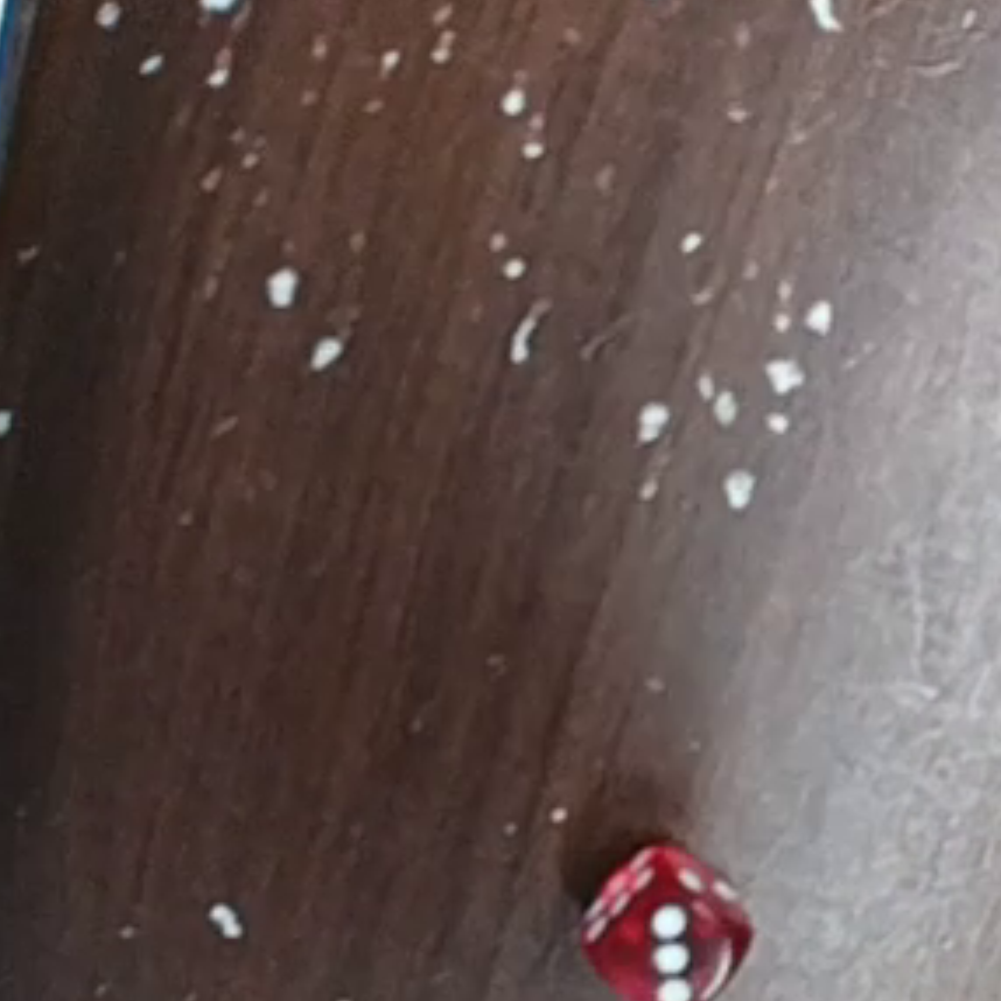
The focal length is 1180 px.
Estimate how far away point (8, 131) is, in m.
0.127
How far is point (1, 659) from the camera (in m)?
0.141
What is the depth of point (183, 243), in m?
0.132
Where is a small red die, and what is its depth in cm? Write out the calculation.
Position in the image: (666, 925)
Edge pixels: (612, 987), (718, 880)
Apparent span = √((718 − 612)² + (987 − 880)²) = 151 px
True span ≈ 1.8 cm
Distance from the camera = focal length × true span ÷ apparent span = 1180 × 1.8 ÷ 151 = 14.1 cm
